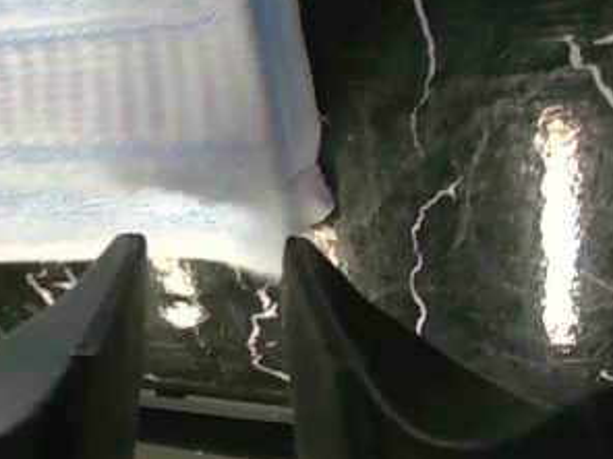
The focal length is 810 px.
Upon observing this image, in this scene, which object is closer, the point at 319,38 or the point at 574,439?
the point at 574,439

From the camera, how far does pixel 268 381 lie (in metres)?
0.239

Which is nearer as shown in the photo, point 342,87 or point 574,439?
point 574,439

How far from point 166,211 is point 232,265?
2.3 centimetres

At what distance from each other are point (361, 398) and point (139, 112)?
0.103 m

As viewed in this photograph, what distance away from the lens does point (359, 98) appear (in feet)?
0.508

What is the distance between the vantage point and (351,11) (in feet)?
0.461

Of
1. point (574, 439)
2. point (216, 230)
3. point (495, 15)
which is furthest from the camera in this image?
point (216, 230)

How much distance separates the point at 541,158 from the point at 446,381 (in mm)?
83

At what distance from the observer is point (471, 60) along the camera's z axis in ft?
0.471

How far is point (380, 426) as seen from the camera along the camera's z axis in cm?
7.4

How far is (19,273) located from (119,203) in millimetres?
57

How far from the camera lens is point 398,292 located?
0.644 ft

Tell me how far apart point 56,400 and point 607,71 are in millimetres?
106

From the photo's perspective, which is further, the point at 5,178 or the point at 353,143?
the point at 5,178

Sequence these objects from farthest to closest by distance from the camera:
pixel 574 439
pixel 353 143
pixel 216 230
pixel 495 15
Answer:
1. pixel 216 230
2. pixel 353 143
3. pixel 495 15
4. pixel 574 439

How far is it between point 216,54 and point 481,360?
0.344ft

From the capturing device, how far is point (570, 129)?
5.91 inches

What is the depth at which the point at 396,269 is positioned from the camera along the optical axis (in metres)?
0.190

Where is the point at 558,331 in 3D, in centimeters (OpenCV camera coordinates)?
(5.7, 2.3, 19.4)

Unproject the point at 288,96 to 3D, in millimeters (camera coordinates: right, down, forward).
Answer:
(-4, -26, 157)

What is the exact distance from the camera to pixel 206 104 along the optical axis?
0.537 ft

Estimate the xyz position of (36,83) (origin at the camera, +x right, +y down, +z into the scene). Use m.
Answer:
(-0.058, -0.031, 0.168)
